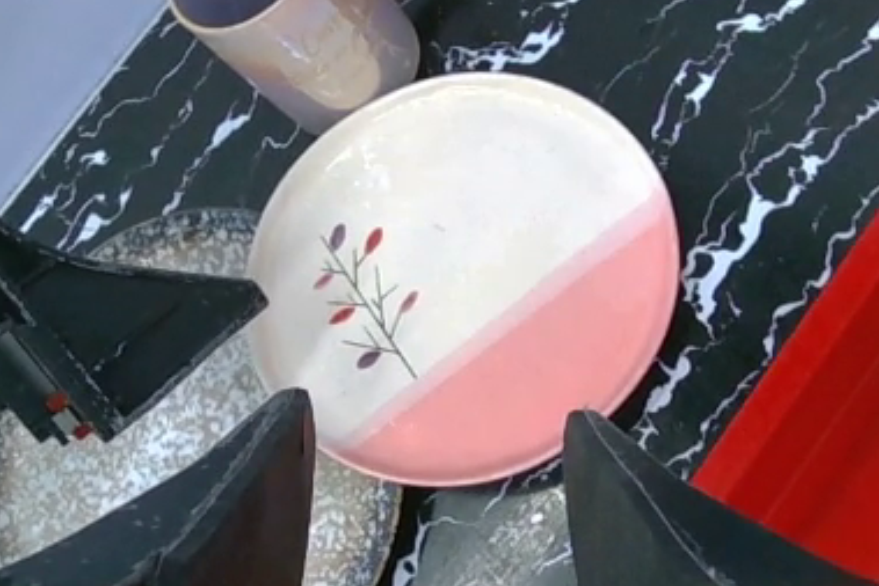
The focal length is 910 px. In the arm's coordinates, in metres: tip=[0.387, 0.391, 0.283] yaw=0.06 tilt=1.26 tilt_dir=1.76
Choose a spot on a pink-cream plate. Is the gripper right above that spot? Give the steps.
Pink-cream plate: at (462, 260)
Where the gripper would land: (678, 563)
Gap right in the picture ≈ -0.084 m
Gap up in the picture ≈ 0.142 m
Picture right, in the arm's axes = (cos(yaw), sin(yaw)) = (cos(0.06), sin(0.06)) = (0.998, 0.060)
Picture up, in the arm's axes = (-sin(yaw), cos(yaw)) = (-0.060, 0.998)
Move = gap right × picture right + gap up × picture up = -0.084 × (0.998, 0.060) + 0.142 × (-0.060, 0.998) = (-0.092, 0.137) m
New position = tip + move = (0.387, 0.391) + (-0.092, 0.137) = (0.295, 0.528) m
Distance to move = √((-0.092)² + 0.137²) = 0.165 m
Lined up (within 0.02 m)? 0.165 ≥ 0.02, so no
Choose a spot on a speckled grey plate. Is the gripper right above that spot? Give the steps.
Speckled grey plate: at (40, 492)
Where the gripper would land: (678, 563)
Gap right in the picture ≈ -0.345 m
Gap up in the picture ≈ 0.053 m
Picture right, in the arm's axes = (cos(yaw), sin(yaw)) = (cos(0.06), sin(0.06)) = (0.998, 0.060)
Picture up, in the arm's axes = (-sin(yaw), cos(yaw)) = (-0.060, 0.998)
Move = gap right × picture right + gap up × picture up = -0.345 × (0.998, 0.060) + 0.053 × (-0.060, 0.998) = (-0.347, 0.032) m
New position = tip + move = (0.387, 0.391) + (-0.347, 0.032) = (0.040, 0.423) m
Distance to move = √((-0.347)² + 0.032²) = 0.348 m
Lined up (within 0.02 m)? 0.348 ≥ 0.02, so no
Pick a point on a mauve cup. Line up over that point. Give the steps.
Mauve cup: at (349, 35)
Where the gripper would land: (678, 563)
Gap right in the picture ≈ -0.118 m
Gap up in the picture ≈ 0.246 m
Picture right, in the arm's axes = (cos(yaw), sin(yaw)) = (cos(0.06), sin(0.06)) = (0.998, 0.060)
Picture up, in the arm's axes = (-sin(yaw), cos(yaw)) = (-0.060, 0.998)
Move = gap right × picture right + gap up × picture up = -0.118 × (0.998, 0.060) + 0.246 × (-0.060, 0.998) = (-0.133, 0.238) m
New position = tip + move = (0.387, 0.391) + (-0.133, 0.238) = (0.254, 0.629) m
Distance to move = √((-0.133)² + 0.238²) = 0.273 m
Lined up already (within 0.02 m)? 0.273 ≥ 0.02, so no
